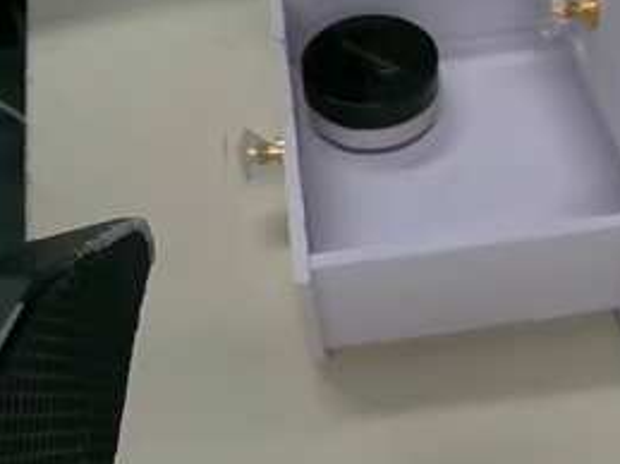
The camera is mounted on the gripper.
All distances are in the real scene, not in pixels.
- Euclidean pixel <427, 410>–pixel <106, 403>: 0.231 m.
- pixel <197, 127> observed depth: 0.393 m.
- pixel <427, 410> depth (from camera): 0.309 m.
- 3D dist pixel <556, 350> to pixel <70, 166>: 0.202 m.
- farther from viewpoint pixel <556, 350> vs pixel <106, 403>: Pixel <556, 350>.
